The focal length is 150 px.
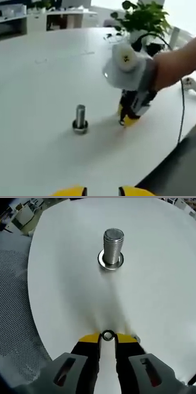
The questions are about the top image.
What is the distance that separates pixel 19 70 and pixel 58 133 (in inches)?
14.17

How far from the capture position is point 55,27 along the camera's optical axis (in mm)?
3471

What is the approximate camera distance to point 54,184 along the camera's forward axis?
0.22 meters

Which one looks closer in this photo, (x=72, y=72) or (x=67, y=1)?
(x=72, y=72)

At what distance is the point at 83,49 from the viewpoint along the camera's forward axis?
77.1 cm

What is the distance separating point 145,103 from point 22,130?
0.898 ft

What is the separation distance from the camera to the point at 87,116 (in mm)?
369

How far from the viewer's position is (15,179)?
0.703 feet

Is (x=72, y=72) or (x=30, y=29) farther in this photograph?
(x=30, y=29)

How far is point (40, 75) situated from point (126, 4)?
0.76 metres

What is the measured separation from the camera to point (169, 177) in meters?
0.26

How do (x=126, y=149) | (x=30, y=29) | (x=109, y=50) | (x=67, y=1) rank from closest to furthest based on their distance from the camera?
(x=126, y=149) < (x=109, y=50) < (x=30, y=29) < (x=67, y=1)

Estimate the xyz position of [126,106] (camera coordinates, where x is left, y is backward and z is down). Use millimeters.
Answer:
(-63, -333, 19)

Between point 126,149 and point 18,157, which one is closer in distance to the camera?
point 18,157

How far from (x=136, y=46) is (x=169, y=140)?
24.7 cm

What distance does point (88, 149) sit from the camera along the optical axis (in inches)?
11.54

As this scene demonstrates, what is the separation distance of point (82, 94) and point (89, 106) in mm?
56

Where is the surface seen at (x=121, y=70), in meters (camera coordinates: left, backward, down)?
(-0.036, -0.224, -0.042)

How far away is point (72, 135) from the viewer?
31.8 cm

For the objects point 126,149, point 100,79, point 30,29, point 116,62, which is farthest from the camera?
point 30,29

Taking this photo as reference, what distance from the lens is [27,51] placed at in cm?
70.4

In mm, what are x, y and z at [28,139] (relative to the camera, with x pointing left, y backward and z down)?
(152, -292, 85)

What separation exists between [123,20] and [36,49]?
59.3cm
